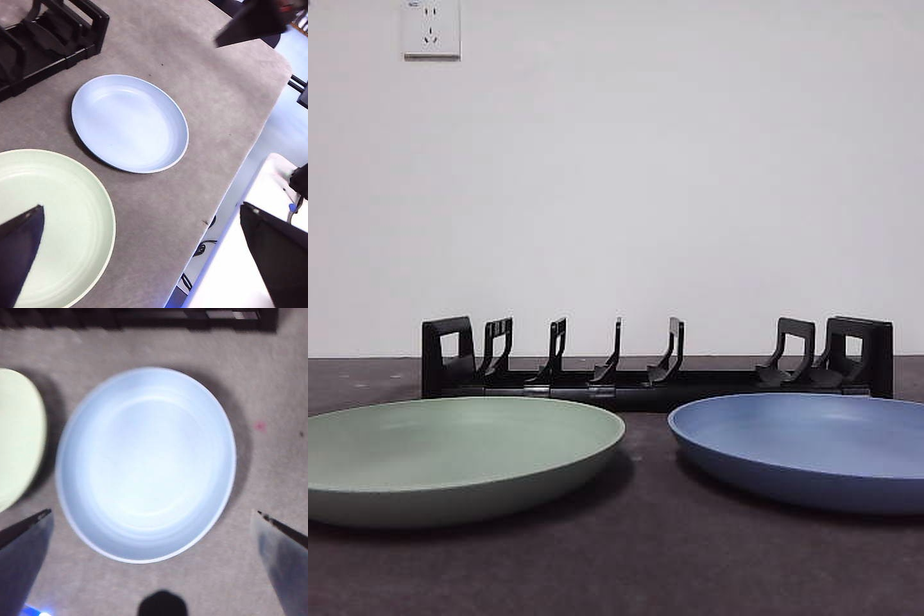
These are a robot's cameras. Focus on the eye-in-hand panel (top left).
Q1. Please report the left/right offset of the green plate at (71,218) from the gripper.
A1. left 3.6 inches

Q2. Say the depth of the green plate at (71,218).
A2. 14.7 inches

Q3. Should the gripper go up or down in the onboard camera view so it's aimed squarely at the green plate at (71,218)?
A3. down

